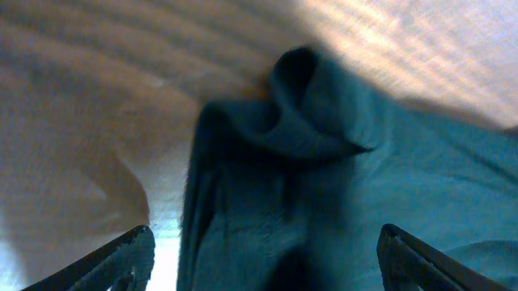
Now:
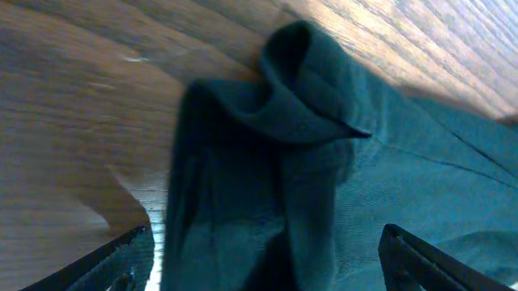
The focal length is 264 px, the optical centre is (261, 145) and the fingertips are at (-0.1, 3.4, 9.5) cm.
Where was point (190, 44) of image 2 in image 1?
[206, 68]
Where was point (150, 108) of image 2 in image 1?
[169, 126]
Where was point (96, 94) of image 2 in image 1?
[123, 115]
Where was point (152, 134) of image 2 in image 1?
[171, 149]
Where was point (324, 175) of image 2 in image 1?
[330, 187]
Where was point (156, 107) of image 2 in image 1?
[175, 125]
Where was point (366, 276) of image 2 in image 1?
[371, 280]
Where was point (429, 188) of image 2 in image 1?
[433, 199]
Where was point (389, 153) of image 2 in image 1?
[392, 166]
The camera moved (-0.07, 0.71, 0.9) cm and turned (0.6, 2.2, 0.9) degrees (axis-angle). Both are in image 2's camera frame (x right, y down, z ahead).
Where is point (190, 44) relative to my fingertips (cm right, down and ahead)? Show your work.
Same point in image 1: (206, 68)
Lens distortion: small
Corrected for the turn = (206, 68) rotated by (-0.6, -2.2, -0.9) degrees = (194, 71)
Disparity in y = 71 - 44 = 27 px
Pixels from centre = 71 - 145 = -74 px
Depth = (focal length * move down - pixels from centre * move ahead) / disparity = (264 * 0.71 - (-74) * 0.9) / 27 = (187.44 - (-66.6)) / 27 = 254.04 / 27 = 9.4 cm
Right of the camera = (x - centre x) * depth / focal length = (190 - 261) * 9.4 / 264 = -2.5 cm
Down from the camera = (y - centre y) * depth / focal length = (44 - 145) * 9.4 / 264 = -3.6 cm
Offset = (right, down, depth) - fingertips = (-2.5, -3.6, 9.4) - (-0.1, 3.4, 9.5) = (-2.4, -7.0, -0.1) cm
Would closing now pinch that exact spot? no
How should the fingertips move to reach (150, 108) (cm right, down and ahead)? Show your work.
Same point in image 1: (169, 126)
Lens distortion: small
Corrected for the turn = (169, 126) rotated by (-0.6, -2.2, -0.9) degrees = (157, 130)
Disparity in y = 130 - 108 = 22 px
Pixels from centre = 130 - 145 = -15 px
Depth = (focal length * move down - pixels from centre * move ahead) / disparity = (264 * 0.71 - (-15) * 0.9) / 22 = (187.44 - (-13.5)) / 22 = 200.94 / 22 = 9.1 cm
Right of the camera = (x - centre x) * depth / focal length = (150 - 261) * 9.1 / 264 = -3.8 cm
Down from the camera = (y - centre y) * depth / focal length = (108 - 145) * 9.1 / 264 = -1.3 cm
Offset = (right, down, depth) - fingertips = (-3.8, -1.3, 9.1) - (-0.1, 3.4, 9.5) = (-3.7, -4.7, -0.4) cm
Would closing now pinch that exact spot? no
